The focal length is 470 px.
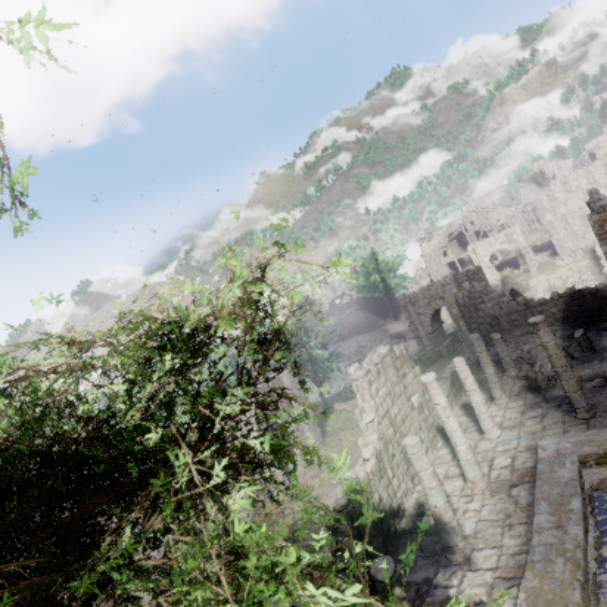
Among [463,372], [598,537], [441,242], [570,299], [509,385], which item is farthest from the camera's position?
[441,242]

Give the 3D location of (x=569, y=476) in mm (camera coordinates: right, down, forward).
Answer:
(7883, 4973, 14831)

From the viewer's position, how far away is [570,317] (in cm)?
2880

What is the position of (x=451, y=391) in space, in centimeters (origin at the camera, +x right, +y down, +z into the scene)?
(767, 431, 2522)

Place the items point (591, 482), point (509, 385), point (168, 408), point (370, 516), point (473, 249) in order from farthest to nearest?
point (473, 249), point (509, 385), point (591, 482), point (168, 408), point (370, 516)

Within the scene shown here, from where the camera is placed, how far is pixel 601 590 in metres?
11.5

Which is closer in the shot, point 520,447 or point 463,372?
point 520,447

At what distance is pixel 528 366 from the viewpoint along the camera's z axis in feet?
81.0

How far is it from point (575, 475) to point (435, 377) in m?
4.74

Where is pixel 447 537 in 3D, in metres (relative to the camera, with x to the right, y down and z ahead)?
(3.98, 6.30, 14.03)

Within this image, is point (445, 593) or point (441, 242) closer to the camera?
point (445, 593)

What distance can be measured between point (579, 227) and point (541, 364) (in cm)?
4692

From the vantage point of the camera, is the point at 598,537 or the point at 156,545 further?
the point at 598,537

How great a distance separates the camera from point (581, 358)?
23.9m

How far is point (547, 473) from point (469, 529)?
3.00 metres

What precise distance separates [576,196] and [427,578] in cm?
6103

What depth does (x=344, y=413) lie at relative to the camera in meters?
40.1

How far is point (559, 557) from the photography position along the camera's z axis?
12.2m

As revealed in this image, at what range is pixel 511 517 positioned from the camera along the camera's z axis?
48.8ft

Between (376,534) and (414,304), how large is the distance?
2966cm

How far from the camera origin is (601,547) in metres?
12.8

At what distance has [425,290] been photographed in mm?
42503

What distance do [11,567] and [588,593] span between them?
12678mm
